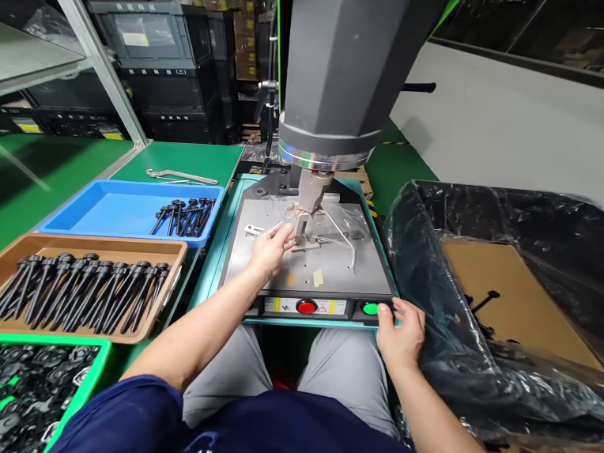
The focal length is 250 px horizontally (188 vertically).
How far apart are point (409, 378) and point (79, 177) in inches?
69.88

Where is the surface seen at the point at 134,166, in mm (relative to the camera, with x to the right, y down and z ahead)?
(-729, -346, 974)

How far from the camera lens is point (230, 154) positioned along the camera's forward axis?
1.05 metres

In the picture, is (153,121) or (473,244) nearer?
(473,244)

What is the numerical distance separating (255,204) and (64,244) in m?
0.49

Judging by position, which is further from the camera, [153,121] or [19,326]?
[153,121]

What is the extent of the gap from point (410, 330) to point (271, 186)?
60.0cm

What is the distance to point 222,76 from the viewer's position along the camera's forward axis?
1.54m

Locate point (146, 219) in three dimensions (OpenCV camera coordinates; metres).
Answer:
(-0.423, -0.025, 0.631)

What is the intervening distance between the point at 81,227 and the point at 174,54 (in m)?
1.13

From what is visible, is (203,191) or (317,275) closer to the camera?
(317,275)

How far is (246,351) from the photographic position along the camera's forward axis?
581 millimetres

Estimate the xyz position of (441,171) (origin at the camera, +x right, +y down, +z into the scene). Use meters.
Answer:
(1.139, -0.612, 2.113)

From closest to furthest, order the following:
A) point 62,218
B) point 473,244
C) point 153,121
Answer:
point 62,218, point 473,244, point 153,121

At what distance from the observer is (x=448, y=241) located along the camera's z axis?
0.96m

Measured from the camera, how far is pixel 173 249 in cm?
57.3

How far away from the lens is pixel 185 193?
2.290 ft

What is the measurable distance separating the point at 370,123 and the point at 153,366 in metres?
0.47

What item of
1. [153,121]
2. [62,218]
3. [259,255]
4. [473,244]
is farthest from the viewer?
[153,121]

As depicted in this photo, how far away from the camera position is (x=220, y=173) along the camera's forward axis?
1.04 m

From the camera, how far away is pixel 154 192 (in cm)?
69.0

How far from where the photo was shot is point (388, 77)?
240 mm

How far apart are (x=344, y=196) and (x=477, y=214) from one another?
43.8cm
